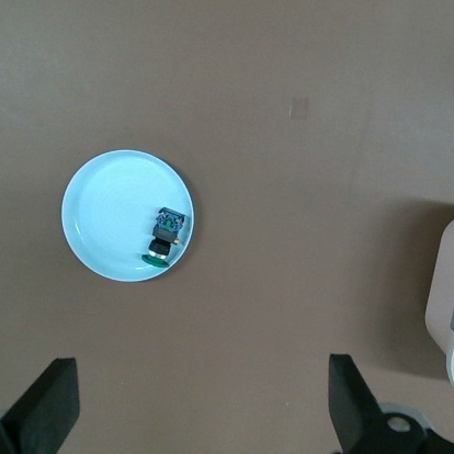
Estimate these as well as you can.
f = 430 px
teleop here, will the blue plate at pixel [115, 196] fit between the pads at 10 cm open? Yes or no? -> no
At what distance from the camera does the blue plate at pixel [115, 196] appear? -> approximately 23.7 in
